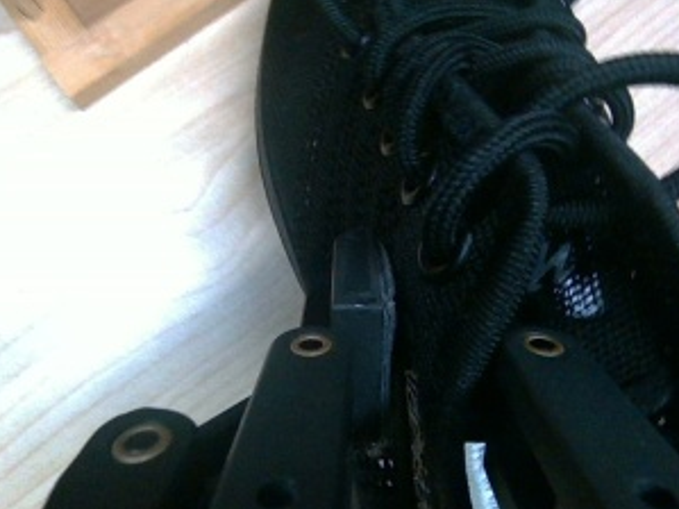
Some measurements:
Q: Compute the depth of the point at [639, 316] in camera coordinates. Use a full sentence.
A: In this image, the depth of the point at [639, 316] is roughly 82 millimeters.
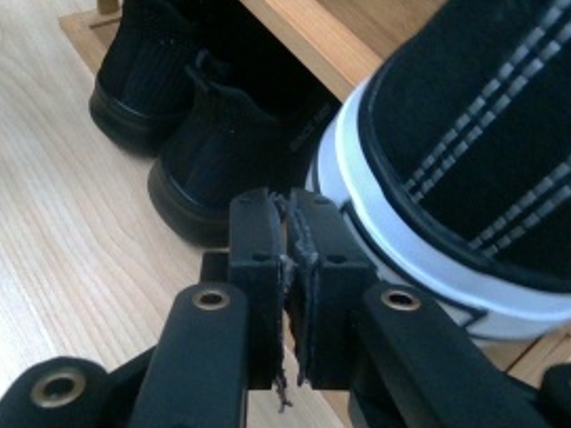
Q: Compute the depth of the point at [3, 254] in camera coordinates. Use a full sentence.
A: In this image, the depth of the point at [3, 254] is roughly 282 millimeters.
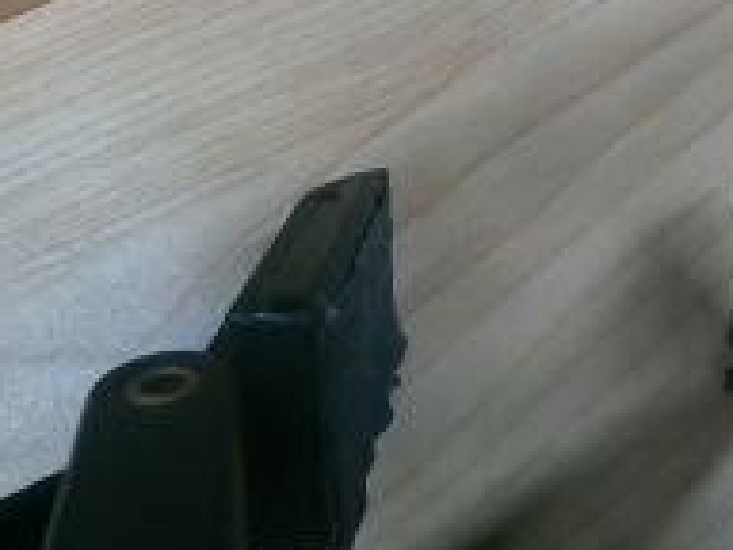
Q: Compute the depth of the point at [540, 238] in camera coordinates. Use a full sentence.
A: In this image, the depth of the point at [540, 238] is roughly 112 millimeters.
